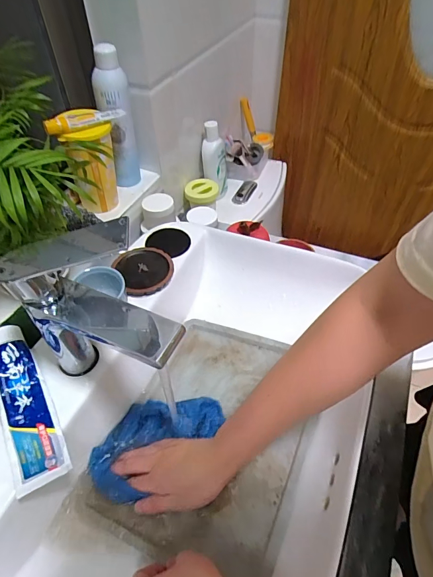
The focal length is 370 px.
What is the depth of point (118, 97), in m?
0.633
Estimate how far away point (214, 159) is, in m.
0.884
